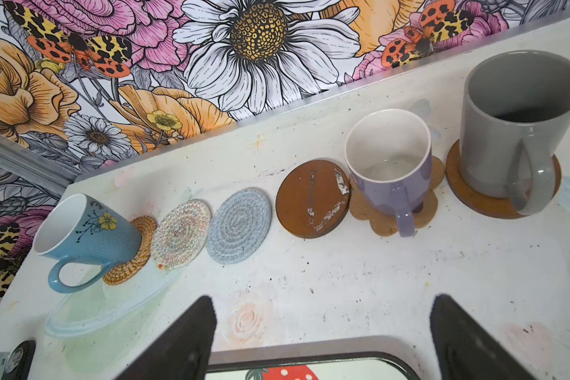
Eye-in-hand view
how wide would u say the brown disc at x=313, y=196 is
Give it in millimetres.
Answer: 108 millimetres
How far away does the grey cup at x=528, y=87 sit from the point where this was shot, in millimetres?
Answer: 241 millimetres
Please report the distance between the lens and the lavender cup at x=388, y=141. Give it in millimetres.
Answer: 316 millimetres
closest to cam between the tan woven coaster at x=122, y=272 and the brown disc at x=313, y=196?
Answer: the brown disc
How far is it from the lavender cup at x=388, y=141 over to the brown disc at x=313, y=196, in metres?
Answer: 0.123 metres
